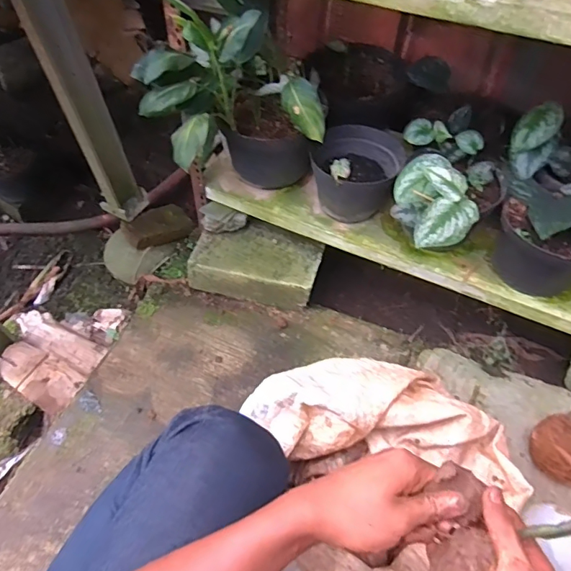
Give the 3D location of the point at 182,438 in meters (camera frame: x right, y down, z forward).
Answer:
(-0.115, 0.168, 0.525)

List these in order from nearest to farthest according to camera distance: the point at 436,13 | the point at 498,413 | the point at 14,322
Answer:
the point at 436,13 < the point at 498,413 < the point at 14,322

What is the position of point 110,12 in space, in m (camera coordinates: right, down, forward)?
(-0.470, -0.732, 1.211)

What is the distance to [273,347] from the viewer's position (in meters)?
0.94

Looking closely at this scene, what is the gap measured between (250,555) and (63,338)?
2.287ft

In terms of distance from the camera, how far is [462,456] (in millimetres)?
756

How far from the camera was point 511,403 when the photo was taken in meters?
0.89

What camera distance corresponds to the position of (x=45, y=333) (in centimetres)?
92.3

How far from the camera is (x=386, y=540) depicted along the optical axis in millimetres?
384

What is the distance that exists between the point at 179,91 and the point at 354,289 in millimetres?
627

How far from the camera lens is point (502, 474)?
2.379 feet

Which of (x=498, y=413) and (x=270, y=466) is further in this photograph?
(x=498, y=413)

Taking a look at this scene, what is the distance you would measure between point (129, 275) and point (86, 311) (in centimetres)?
13.0

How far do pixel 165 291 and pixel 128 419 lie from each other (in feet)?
0.94

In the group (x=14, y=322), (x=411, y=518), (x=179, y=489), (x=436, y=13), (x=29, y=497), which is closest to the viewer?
(x=411, y=518)

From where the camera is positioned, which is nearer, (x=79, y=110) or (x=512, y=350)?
(x=79, y=110)

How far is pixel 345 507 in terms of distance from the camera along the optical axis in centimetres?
39.3

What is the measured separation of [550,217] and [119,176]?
85.2 cm

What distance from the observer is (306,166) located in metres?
0.94

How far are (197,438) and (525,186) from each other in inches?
26.32

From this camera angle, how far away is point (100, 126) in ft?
3.13

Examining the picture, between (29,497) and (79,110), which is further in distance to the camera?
(79,110)

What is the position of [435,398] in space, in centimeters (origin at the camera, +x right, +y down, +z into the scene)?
(22.0, 16.7, 72.3)
